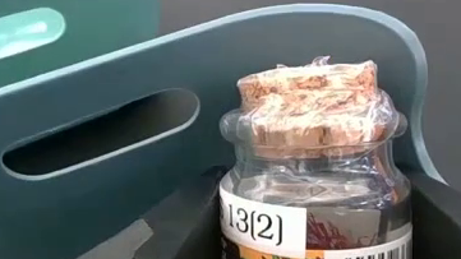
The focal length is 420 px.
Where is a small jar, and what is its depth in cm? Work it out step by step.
Pixel: (314, 186)
Opposite edges: (221, 200), (409, 200)
Size in the image = 409 − 221 = 188 px
Physical size ≈ 3.6 cm
Distance = focal length × physical size / size in the image = 420 × 3.6 / 188 = 8.0 cm
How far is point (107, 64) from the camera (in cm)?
10.1
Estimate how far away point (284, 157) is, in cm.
7.8
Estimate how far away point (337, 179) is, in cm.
7.5
